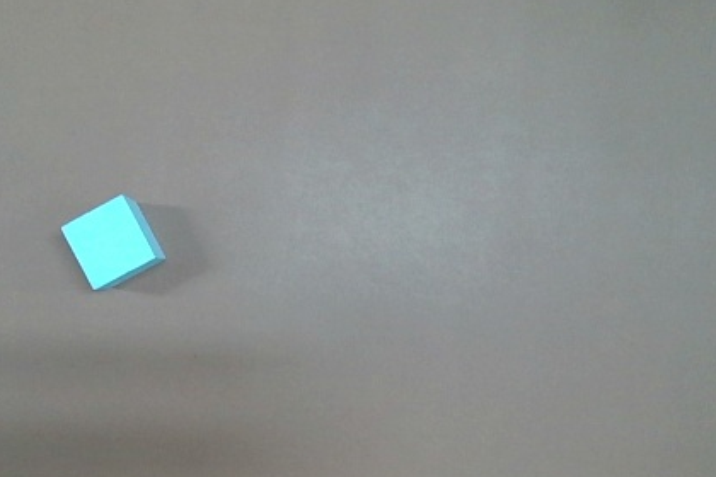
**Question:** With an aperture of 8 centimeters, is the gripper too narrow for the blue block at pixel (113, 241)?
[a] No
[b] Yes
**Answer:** a

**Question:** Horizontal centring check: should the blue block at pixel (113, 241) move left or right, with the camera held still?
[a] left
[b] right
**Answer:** b

